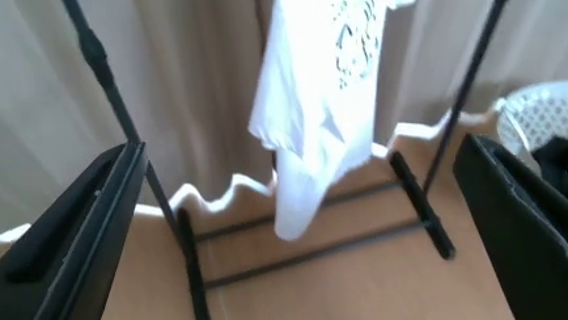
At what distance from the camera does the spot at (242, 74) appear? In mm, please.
About 1076 mm.
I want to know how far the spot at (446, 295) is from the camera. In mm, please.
It's roughly 1223 mm from the lens.
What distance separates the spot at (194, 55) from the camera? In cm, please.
It's 101.5 cm away.
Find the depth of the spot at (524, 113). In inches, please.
The spot at (524, 113) sits about 51.8 in away.
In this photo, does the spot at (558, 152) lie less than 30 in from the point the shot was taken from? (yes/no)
no
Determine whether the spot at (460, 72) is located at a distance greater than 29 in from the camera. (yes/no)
yes
